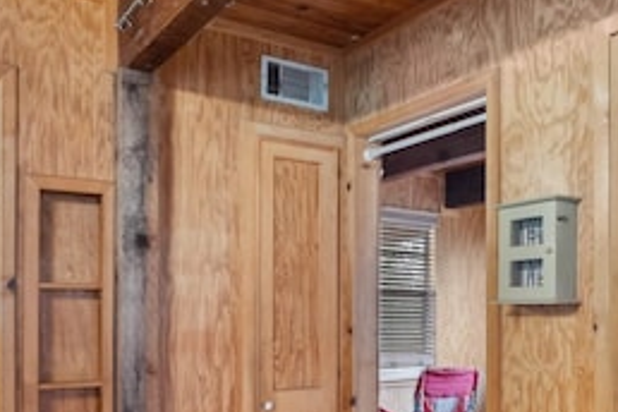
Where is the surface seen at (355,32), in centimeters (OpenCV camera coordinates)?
(20, -74, 317)

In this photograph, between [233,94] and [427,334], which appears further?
[427,334]

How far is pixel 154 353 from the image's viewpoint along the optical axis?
2.62 m

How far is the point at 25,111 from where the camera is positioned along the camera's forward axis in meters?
2.50

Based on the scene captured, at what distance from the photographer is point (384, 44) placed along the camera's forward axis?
3149 millimetres

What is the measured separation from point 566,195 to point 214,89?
4.91 ft

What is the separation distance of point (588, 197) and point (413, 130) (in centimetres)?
106

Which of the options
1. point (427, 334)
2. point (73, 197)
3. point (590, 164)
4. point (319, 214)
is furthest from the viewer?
point (427, 334)

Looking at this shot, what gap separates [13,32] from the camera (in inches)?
99.5

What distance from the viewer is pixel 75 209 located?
258 cm

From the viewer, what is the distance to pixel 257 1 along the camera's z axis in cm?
286

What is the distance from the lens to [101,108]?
265 cm

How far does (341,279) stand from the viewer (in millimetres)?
3138

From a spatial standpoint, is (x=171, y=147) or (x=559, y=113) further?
(x=171, y=147)

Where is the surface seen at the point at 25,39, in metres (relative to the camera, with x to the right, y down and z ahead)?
(-1.02, -0.58, 2.54)

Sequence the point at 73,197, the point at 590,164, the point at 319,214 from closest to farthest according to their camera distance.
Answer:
the point at 590,164
the point at 73,197
the point at 319,214

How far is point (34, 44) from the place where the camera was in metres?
2.56

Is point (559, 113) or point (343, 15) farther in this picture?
point (343, 15)

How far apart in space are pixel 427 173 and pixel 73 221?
3.33m

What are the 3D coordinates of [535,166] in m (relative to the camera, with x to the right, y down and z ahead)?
(0.77, -0.12, 2.36)

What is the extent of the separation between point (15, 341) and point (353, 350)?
4.85 ft

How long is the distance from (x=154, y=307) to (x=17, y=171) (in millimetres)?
705

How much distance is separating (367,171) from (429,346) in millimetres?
2821
